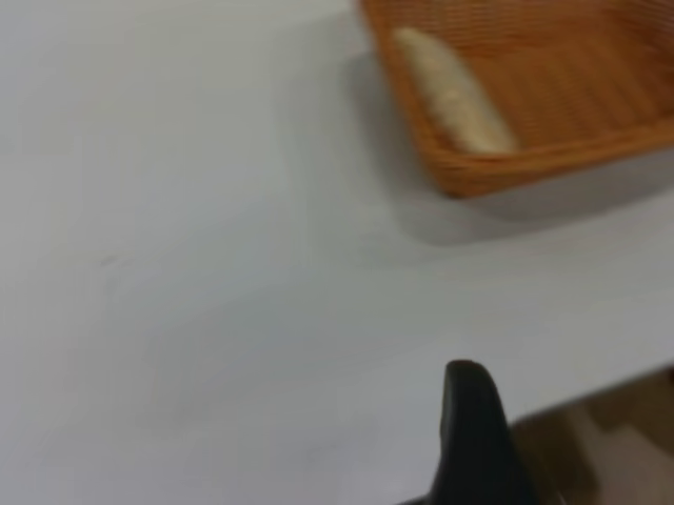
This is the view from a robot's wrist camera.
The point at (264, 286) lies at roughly 0.466 m from the camera.
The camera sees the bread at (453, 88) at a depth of 0.457 m.
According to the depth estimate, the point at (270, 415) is 0.422 m from the camera.
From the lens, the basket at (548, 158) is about 0.410 m away.
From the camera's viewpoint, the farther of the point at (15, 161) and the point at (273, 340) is the point at (15, 161).
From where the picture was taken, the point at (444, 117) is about 0.449 m away.
